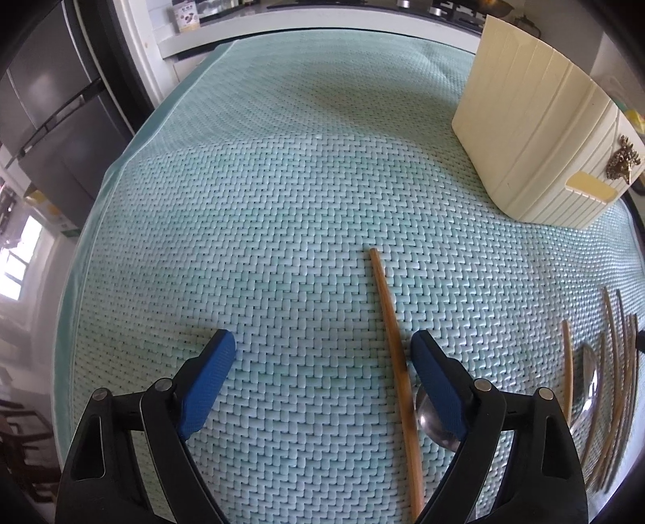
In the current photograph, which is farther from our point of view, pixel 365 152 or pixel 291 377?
pixel 365 152

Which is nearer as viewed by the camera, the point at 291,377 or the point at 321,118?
the point at 291,377

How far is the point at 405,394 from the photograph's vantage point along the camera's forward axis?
102 mm

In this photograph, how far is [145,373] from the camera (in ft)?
0.351

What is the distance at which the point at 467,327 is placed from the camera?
0.116 m

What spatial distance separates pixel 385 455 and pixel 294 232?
12.8 centimetres

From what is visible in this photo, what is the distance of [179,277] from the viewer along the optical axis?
0.426 ft

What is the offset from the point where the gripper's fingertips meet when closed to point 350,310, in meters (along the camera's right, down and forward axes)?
(0.015, -0.013, -0.009)

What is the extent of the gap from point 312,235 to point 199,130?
0.162 meters

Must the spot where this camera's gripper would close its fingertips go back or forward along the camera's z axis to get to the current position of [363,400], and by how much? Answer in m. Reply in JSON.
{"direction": "back", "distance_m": 0.027}

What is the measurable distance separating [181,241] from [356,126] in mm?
160

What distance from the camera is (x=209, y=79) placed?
0.248 m

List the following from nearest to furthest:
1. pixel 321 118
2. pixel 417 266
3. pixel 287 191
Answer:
pixel 417 266 < pixel 287 191 < pixel 321 118

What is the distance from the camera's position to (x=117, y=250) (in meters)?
0.138

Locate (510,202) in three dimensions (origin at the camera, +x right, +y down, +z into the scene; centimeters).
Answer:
(13.4, -4.5, 13.3)

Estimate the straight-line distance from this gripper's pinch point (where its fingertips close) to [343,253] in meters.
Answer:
0.044

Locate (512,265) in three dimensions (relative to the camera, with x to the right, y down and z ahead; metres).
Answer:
(0.128, -0.001, 0.129)

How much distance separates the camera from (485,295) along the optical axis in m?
0.122

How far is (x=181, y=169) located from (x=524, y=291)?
0.868ft

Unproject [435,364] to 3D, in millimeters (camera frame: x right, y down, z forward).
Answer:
(44, 38, 83)

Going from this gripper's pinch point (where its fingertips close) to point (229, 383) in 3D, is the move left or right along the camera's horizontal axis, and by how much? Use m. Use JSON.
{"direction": "left", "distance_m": 0.045}

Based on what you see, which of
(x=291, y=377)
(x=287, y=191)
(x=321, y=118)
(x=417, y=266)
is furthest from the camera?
(x=321, y=118)

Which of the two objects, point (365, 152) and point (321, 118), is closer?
point (365, 152)

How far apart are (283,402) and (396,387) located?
0.178 ft

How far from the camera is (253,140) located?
0.171 m

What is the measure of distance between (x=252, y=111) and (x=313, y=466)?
270 millimetres

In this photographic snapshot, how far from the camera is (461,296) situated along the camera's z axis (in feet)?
0.402
